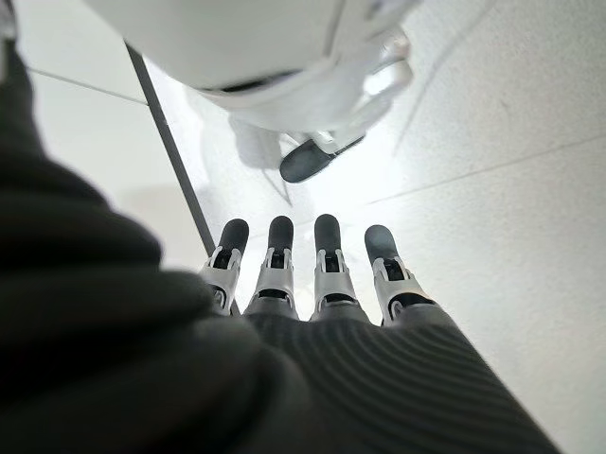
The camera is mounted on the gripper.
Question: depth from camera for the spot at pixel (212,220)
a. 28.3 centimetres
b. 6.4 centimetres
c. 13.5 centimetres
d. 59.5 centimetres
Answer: d

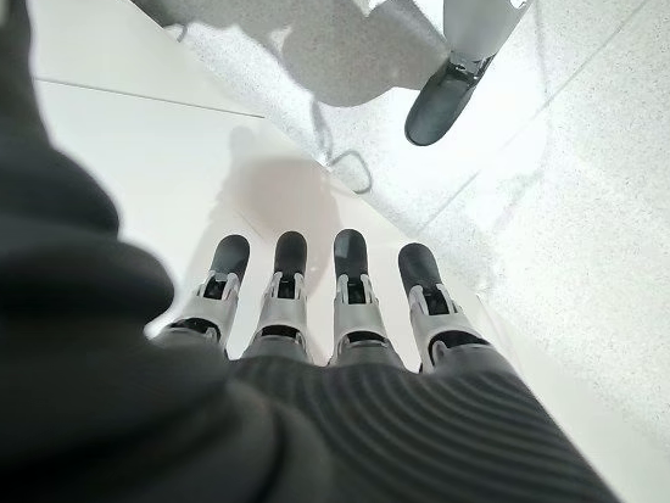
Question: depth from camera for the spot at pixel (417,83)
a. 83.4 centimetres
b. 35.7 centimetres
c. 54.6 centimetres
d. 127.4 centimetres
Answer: c

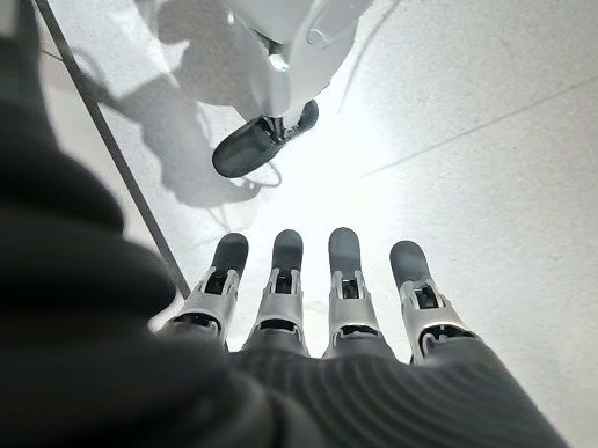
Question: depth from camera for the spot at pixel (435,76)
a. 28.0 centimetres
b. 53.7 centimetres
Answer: b

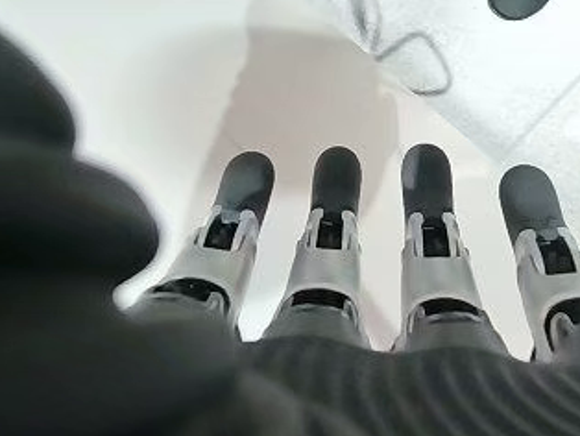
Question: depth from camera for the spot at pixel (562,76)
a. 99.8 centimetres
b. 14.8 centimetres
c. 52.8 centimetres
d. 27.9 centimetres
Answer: c

